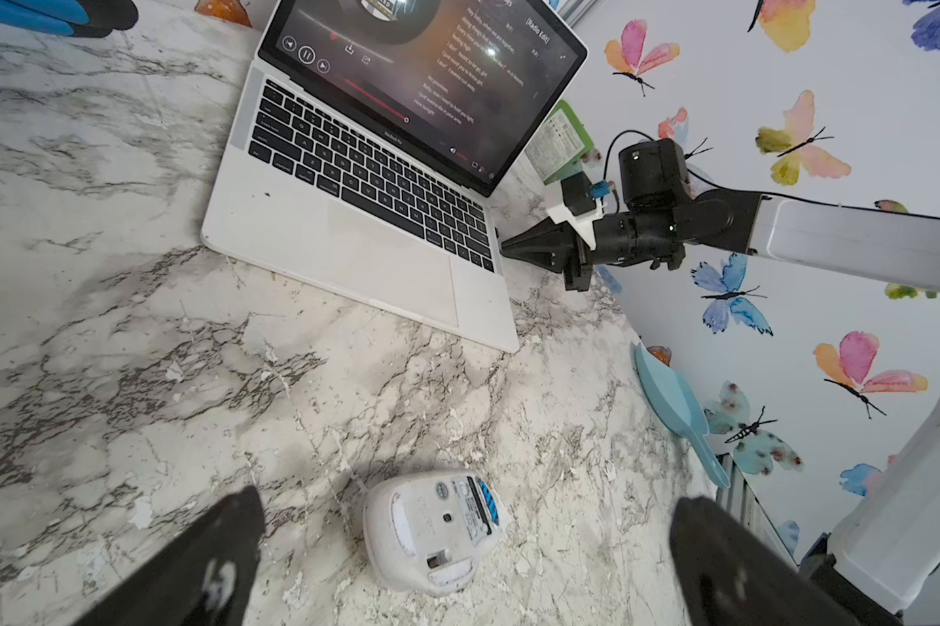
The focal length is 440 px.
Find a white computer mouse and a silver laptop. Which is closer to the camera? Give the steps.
White computer mouse: at (435, 517), depth ≈ 27.3 cm
Silver laptop: at (414, 67), depth ≈ 45.4 cm
Comparison: 27.3 < 45.4
Answer: white computer mouse
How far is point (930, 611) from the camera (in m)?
0.618
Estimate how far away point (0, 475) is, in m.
0.183
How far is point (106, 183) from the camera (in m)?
0.272
